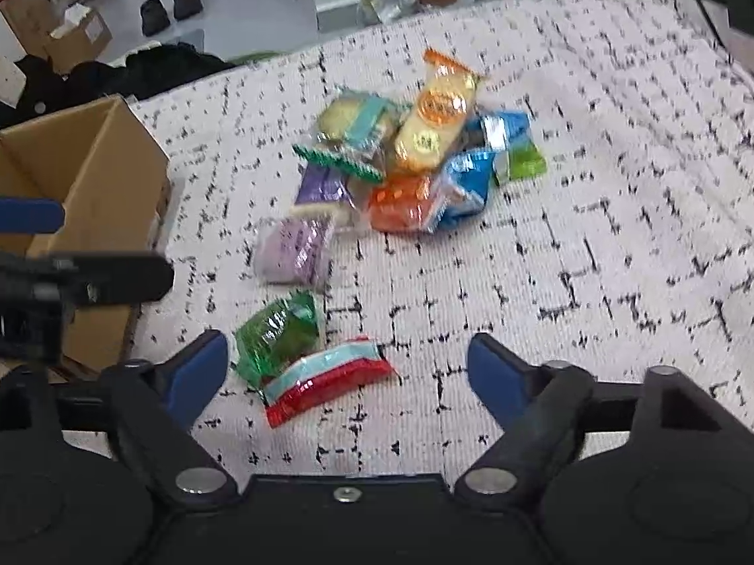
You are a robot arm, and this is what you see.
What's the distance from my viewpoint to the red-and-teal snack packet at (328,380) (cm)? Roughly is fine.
25

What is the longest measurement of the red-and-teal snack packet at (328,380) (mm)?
68

